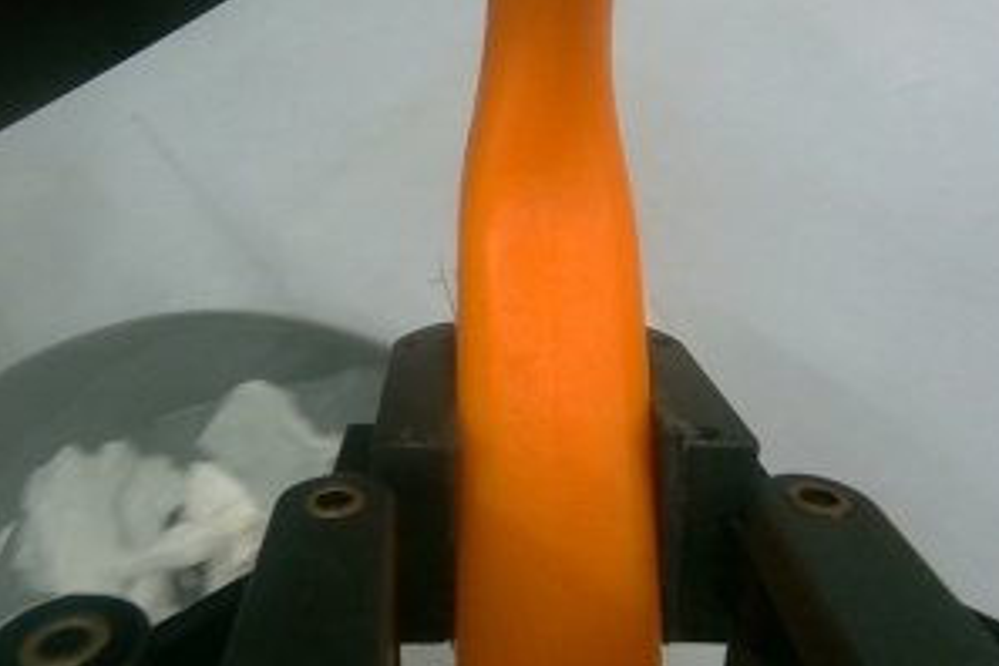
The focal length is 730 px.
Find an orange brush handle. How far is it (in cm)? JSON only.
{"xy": [560, 586], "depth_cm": 7.9}
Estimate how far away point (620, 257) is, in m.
0.092
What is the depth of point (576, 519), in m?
0.080
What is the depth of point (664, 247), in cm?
24.2
